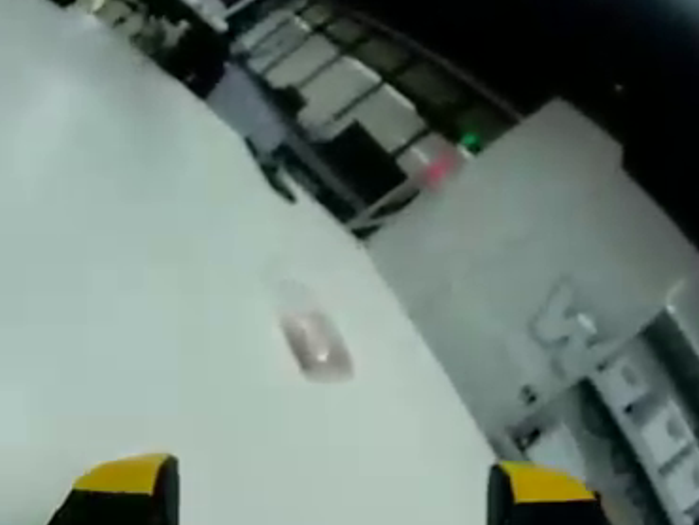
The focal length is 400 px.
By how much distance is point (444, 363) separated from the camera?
8.710ft

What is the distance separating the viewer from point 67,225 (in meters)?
0.193

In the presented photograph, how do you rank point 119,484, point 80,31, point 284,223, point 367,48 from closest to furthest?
point 119,484 → point 80,31 → point 284,223 → point 367,48

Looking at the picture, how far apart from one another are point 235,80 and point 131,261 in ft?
9.008

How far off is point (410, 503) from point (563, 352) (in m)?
2.458

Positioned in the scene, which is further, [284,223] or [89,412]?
[284,223]

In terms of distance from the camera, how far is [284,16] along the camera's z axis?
5.084 m

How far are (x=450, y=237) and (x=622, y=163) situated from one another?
1.553m

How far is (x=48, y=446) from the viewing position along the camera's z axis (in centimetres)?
10.6

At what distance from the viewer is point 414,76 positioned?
13.867ft

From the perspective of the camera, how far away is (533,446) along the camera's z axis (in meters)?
1.892

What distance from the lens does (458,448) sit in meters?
0.610

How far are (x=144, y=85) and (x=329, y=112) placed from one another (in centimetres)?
433.9

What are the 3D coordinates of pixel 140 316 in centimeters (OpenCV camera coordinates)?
(-12.0, 3.0, 20.7)

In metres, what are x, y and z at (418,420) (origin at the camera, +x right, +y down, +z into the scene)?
(0.100, 0.221, 0.529)

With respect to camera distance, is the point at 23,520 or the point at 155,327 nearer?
the point at 23,520

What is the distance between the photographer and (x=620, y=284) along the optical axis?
7.557 feet
